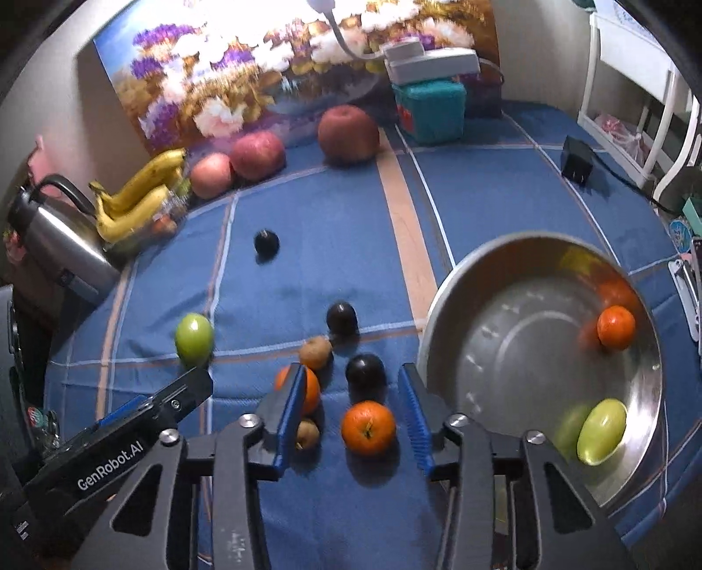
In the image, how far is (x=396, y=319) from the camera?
8.19 inches

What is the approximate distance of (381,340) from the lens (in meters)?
0.203

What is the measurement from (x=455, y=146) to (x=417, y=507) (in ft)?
1.257

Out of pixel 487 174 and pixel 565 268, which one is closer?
pixel 565 268

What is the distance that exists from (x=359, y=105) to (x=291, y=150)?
125mm

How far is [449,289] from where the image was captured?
17.5 centimetres

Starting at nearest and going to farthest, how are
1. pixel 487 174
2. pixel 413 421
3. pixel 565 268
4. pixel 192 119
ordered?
1. pixel 413 421
2. pixel 565 268
3. pixel 487 174
4. pixel 192 119

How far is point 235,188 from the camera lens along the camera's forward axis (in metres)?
0.341

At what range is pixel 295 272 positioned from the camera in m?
0.249

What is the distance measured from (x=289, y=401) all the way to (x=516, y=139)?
1.374 ft

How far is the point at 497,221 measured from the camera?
22.7cm

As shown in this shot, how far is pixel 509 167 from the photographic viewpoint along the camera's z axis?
0.256 meters

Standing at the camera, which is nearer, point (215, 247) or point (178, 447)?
point (178, 447)

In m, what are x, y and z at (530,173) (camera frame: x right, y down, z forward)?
(0.220, -0.156, 0.246)

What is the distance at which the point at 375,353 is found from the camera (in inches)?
7.86

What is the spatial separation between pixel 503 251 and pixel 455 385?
0.108 meters

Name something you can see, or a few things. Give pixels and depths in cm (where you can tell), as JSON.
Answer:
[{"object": "kiwi", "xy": [316, 352], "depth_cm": 19.0}, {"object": "jug", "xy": [57, 246]}, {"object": "orange", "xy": [369, 428], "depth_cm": 15.2}, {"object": "bowl", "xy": [505, 281], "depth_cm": 19.2}, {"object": "tabletop", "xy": [342, 228], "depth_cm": 26.0}]

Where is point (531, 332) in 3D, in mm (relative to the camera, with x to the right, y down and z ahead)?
(144, 25, 178)
